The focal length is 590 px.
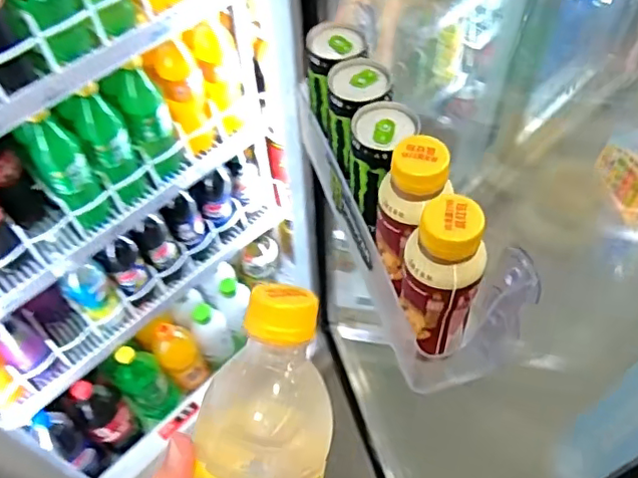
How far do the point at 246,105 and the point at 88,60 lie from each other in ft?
1.155

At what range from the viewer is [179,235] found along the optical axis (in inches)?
44.79

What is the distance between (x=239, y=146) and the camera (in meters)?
1.113

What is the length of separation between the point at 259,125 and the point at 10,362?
2.011ft

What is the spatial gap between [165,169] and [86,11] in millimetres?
311

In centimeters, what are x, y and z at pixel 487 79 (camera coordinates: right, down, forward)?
(47.5, -45.0, 167.1)

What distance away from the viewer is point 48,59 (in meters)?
0.728

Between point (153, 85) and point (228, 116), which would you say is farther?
point (228, 116)

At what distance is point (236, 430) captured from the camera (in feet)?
0.833

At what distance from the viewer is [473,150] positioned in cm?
163.7

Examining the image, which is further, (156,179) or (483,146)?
(483,146)

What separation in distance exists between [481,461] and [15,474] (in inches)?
47.06

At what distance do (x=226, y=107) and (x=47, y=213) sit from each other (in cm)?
34.6

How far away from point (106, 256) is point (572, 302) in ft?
3.748

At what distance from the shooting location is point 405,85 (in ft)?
4.556

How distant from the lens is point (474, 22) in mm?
1552

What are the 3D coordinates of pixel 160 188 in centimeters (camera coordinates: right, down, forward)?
(-26.7, -8.5, 99.3)

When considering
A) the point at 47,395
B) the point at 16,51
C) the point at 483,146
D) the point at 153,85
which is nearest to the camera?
the point at 16,51

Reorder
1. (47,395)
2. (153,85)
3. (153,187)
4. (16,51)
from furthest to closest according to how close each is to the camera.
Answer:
(47,395)
(153,187)
(153,85)
(16,51)

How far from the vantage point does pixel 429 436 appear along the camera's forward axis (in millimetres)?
1770

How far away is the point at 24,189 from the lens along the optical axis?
943mm

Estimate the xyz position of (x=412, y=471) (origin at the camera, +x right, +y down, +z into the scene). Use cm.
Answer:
(28.4, 70.3, 178.7)
